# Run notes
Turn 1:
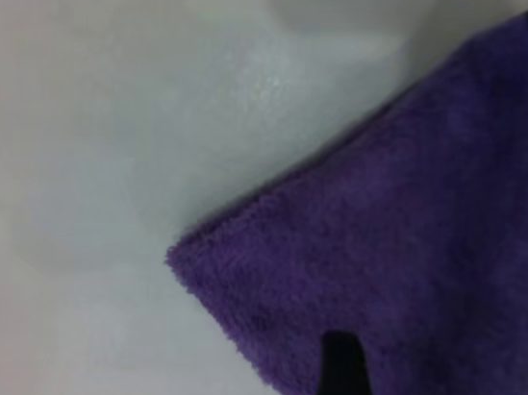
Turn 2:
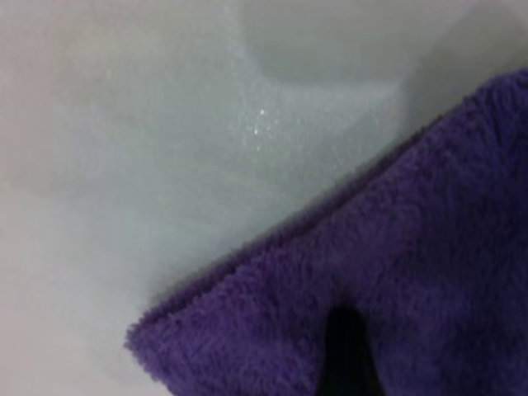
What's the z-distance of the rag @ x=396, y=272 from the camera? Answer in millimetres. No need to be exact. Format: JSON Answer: {"answer_mm": 118}
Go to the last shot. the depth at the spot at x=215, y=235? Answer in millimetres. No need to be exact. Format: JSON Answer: {"answer_mm": 127}
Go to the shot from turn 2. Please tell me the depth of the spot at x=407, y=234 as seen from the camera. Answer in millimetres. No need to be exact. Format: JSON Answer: {"answer_mm": 116}
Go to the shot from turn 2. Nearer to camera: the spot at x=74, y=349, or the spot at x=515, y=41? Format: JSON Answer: {"answer": "spot at x=515, y=41"}
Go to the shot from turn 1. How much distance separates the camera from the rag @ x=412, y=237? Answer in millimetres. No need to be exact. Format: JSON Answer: {"answer_mm": 170}
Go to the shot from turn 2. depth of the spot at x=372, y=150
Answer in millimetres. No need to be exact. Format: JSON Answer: {"answer_mm": 121}
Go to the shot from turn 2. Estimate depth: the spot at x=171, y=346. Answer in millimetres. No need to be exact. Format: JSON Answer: {"answer_mm": 128}
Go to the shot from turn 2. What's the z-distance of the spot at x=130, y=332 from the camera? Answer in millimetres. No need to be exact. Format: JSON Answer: {"answer_mm": 132}
